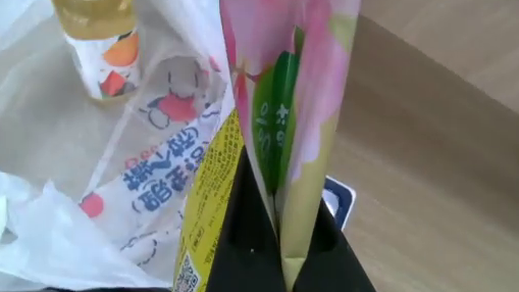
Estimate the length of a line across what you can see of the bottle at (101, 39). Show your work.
Actual size ≈ 5.6 cm
Edge pixels: (70, 45), (137, 34)
Size in the image = √((137 − 70)² + (45 − 34)²) = 68 px
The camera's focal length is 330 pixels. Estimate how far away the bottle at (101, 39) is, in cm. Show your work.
Distance = focal length × actual size / size in the image = 330 × 5.6 / 68 = 27.2 cm
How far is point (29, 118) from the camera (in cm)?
34.7
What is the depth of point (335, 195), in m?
0.36
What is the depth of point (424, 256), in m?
0.45
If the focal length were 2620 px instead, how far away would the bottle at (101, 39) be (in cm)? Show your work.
Distance = focal length × actual size / size in the image = 2620 × 5.6 / 68 = 215.8 cm
